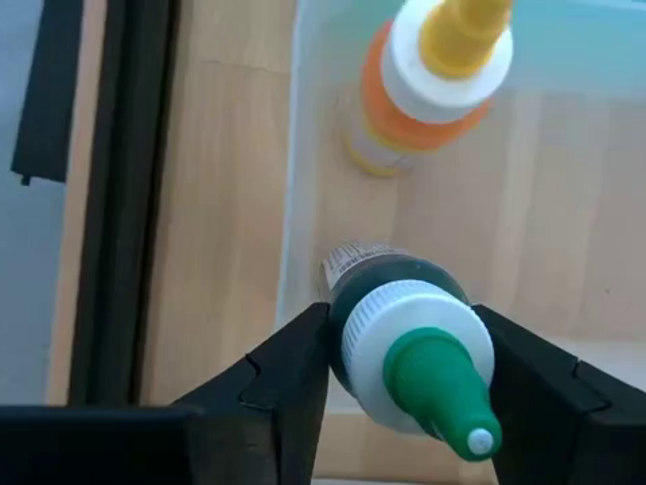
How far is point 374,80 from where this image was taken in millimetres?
106

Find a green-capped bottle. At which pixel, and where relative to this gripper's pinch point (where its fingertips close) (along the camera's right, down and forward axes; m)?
(411, 346), offset (-0.003, -0.002, -0.035)

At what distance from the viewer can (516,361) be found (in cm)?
7.3

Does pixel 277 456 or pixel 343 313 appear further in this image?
pixel 343 313

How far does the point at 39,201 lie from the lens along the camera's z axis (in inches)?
31.67

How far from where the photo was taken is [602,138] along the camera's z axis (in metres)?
0.187

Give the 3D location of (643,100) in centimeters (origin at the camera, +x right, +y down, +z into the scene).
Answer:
(14.6, -6.5, 18.7)

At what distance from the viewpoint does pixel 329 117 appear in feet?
0.598

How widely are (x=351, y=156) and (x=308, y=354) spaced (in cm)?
11.9

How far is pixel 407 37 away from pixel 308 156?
9.8 centimetres

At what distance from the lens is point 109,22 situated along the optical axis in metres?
0.162

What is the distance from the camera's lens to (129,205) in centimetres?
16.8

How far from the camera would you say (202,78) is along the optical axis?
181 mm

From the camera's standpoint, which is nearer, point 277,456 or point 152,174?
point 277,456

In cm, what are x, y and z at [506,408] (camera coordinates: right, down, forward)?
(3.4, 3.1, 7.7)

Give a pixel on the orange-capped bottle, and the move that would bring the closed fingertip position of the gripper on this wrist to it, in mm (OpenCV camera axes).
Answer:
(432, 74), offset (4, -55, -20)

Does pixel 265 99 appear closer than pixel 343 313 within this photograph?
No

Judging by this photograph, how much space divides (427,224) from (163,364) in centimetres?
12.6

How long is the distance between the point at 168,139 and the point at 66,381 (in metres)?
0.101
